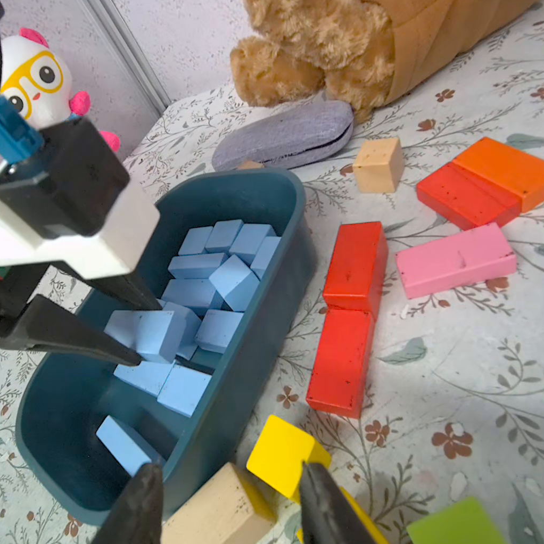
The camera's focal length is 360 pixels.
Q: Distance of the blue block seen at column 126, row 446 from the gripper fingertips?
Options: 91 millimetres | 354 millimetres | 179 millimetres | 46 millimetres
A: 179 millimetres
